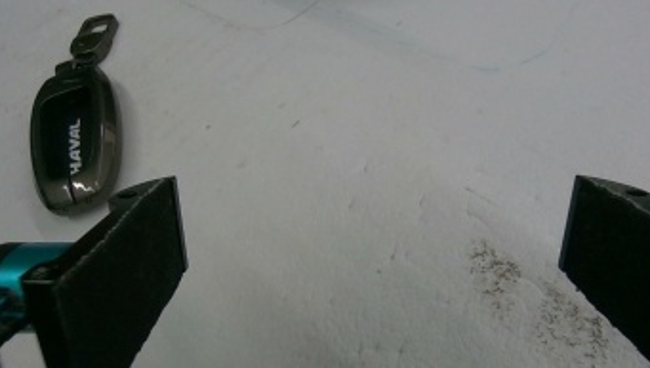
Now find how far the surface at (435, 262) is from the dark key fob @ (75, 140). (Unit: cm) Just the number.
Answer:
16.5
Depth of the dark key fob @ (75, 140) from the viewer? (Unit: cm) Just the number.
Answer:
18.7
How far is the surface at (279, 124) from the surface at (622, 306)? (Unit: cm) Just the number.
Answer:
15.3
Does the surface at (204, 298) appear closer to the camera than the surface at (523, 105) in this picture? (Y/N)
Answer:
Y
